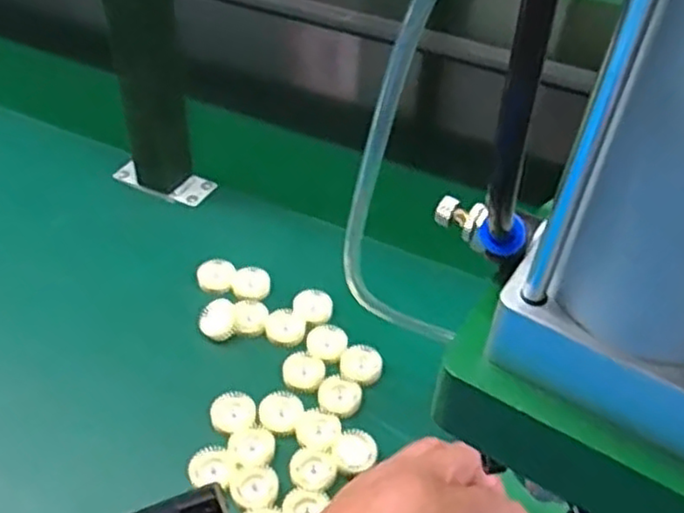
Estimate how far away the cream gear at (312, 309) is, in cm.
57.7
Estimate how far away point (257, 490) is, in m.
0.46
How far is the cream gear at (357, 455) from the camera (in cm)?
48.8
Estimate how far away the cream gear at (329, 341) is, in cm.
55.2
